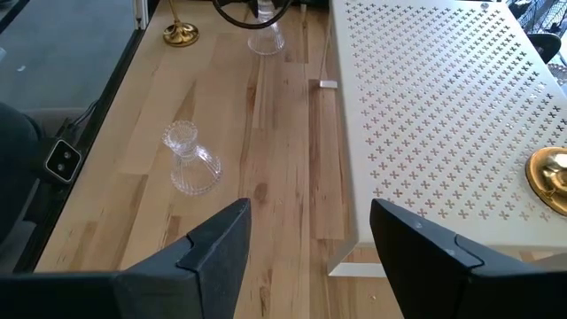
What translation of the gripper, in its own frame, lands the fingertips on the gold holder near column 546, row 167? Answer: 0.204 m right, 0.034 m down, 0.124 m forward.
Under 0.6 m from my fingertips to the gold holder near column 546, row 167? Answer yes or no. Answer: Yes.
